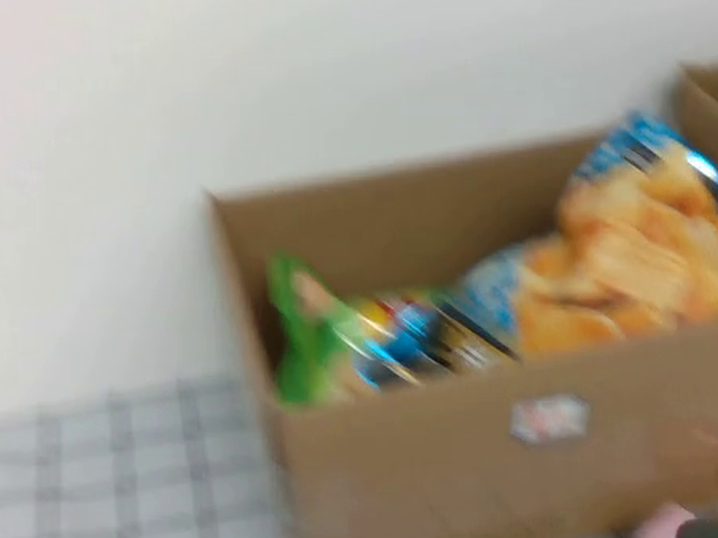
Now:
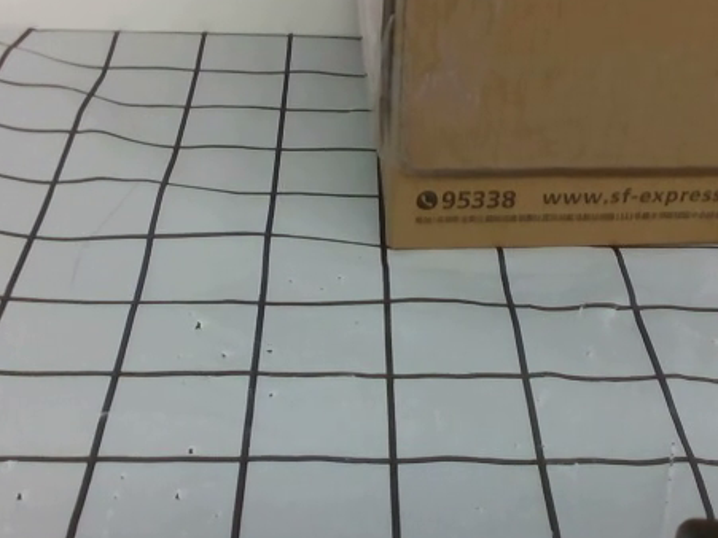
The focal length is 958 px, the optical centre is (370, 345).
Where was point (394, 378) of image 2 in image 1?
out of view
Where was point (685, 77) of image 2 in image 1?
[487, 480]
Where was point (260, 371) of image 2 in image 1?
out of view
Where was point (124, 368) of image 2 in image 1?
out of view
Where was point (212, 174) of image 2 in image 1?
out of view
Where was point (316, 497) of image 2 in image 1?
out of view
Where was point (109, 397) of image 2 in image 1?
out of view
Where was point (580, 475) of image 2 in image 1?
out of view
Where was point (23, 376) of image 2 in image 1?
out of view
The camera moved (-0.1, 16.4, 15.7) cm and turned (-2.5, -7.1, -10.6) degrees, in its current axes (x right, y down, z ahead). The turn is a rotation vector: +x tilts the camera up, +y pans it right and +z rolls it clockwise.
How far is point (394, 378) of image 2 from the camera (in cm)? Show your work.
Match in image 1: out of view, so can't triangulate
Depth ≈ 34.7 cm
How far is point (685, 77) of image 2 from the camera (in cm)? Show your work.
Match in image 1: (487, 480)
Lens distortion: small
With the camera's turn undone = (487, 480) rotated by (2.5, 7.1, 10.6) degrees = (585, 471)
Shift in y = 471 - 77 = 394 px
Pixels from centre = 471 - 345 = 126 px
Depth = (focal length · move down - pixels from centre · move ahead) / shift = (958 · 16.4 - 126 · 15.7) / 394 = (15711.2 - 1978.2) / 394 = 13733 / 394 = 34.9 cm
